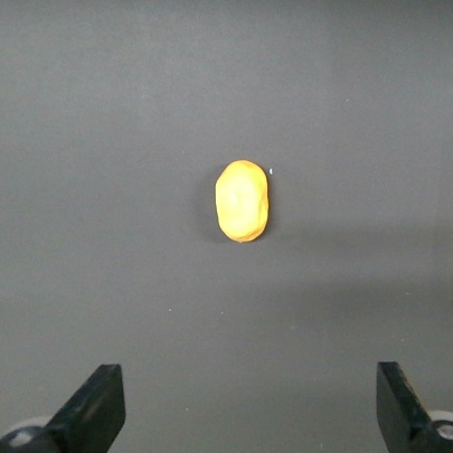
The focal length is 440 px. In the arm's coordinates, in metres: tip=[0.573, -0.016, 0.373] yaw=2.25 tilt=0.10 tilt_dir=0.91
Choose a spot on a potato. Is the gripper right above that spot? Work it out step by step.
Potato: pixel (243, 200)
Going straight down, the gripper lands at: (262, 228)
Error right in the picture: about -0.020 m
Error up in the picture: about 0.034 m
Picture right, in the arm's axes = (cos(yaw), sin(yaw)) = (cos(2.25), sin(2.25)) = (-0.628, 0.778)
Picture up, in the arm's axes = (-sin(yaw), cos(yaw)) = (-0.778, -0.628)
Move = error right * picture right + error up * picture up = -0.020 * (-0.628, 0.778) + 0.034 * (-0.778, -0.628) = (-0.014, -0.037) m
Target = tip + move = (0.573, -0.016) + (-0.014, -0.037) = (0.559, -0.053) m
Distance to move = sqrt((-0.014)^2 + (-0.037)^2) = 0.040 m
Lined up (within 0.02 m)? 0.040 >= 0.02, so no
